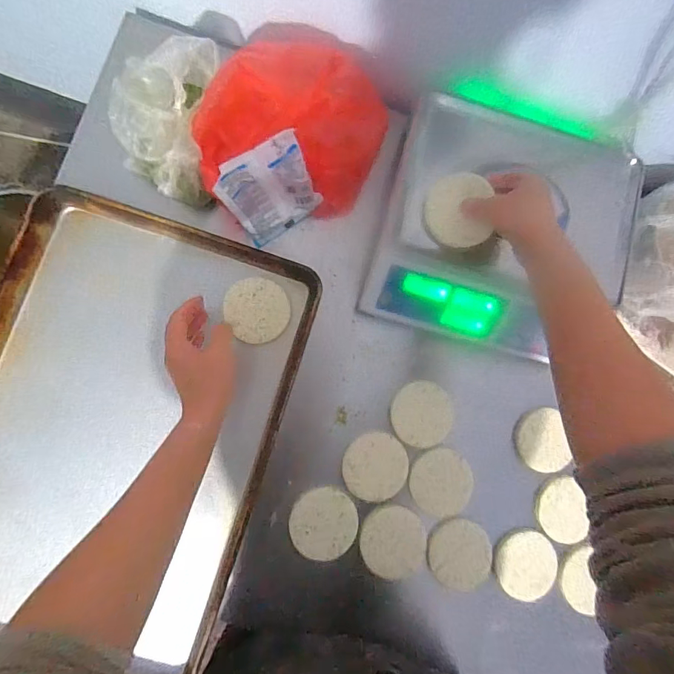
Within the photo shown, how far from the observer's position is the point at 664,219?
59.3 centimetres

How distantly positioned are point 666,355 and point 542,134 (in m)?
0.424

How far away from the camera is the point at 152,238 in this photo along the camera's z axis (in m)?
0.654

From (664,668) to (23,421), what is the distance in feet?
2.473

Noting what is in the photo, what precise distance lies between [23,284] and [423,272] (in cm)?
55.3

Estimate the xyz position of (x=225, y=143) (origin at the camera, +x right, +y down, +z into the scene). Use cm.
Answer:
(-14.7, -25.9, 57.1)

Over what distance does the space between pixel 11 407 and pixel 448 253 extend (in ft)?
2.108

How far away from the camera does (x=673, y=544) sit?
11.87 inches

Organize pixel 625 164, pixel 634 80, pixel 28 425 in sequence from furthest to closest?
1. pixel 28 425
2. pixel 625 164
3. pixel 634 80

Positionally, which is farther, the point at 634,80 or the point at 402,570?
the point at 402,570

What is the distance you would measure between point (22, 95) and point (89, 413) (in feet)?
4.392

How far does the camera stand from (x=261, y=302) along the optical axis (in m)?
0.640

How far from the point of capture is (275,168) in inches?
21.53

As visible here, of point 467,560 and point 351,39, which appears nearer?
point 351,39

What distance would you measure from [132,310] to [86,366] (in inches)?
4.18

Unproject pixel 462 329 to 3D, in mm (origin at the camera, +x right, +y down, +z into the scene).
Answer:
(190, -13, 645)

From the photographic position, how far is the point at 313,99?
1.674ft

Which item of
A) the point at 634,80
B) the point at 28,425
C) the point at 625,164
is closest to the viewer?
the point at 634,80

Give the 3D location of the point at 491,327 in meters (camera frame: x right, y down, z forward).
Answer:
(0.230, -0.016, 0.632)

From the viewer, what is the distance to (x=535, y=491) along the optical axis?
678mm

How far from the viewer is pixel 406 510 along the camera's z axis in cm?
65.3

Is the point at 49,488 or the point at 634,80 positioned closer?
the point at 634,80

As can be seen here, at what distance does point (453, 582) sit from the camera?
646 mm
